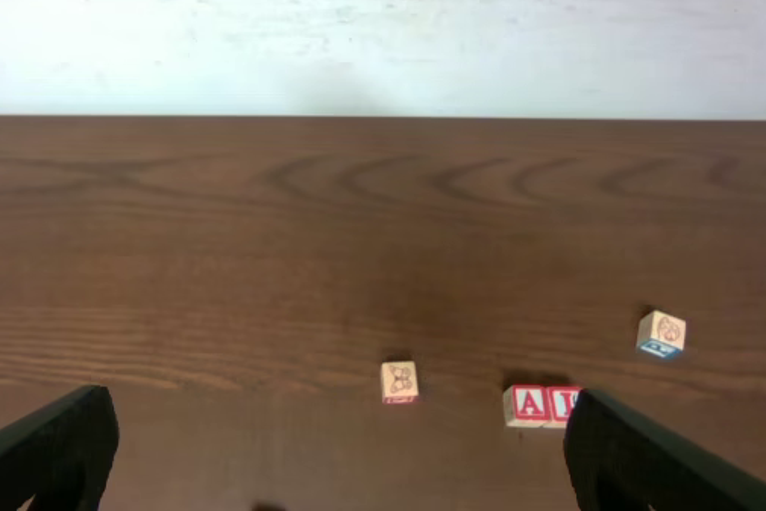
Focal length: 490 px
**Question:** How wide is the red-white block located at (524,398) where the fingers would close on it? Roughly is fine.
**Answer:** Around 35 mm, I'd say.

